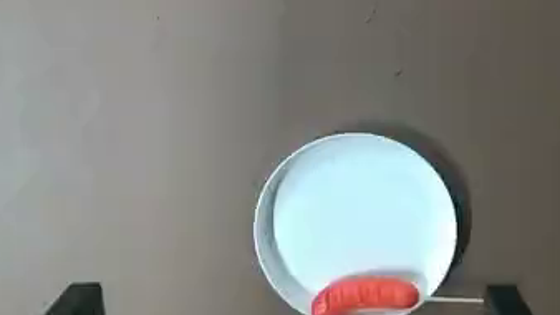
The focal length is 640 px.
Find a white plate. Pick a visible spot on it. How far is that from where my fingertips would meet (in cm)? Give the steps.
Where the fingertips would meet: at (298, 290), depth ≈ 15.6 cm
White plate: at (355, 204), depth ≈ 59.2 cm
Forward = object depth − fingertip depth = 59.2 − 15.6 = 43.6 cm
Right of the fingertips ≈ 2.9 cm
Down from the fingertips ≈ 7.3 cm
Total distance = √(forward² + right² + down²) = √(43.6² + 2.9² + 7.3²) = 44.3 cm
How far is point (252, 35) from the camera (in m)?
0.58
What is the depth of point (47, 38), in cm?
59.0
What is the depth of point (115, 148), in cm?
59.8
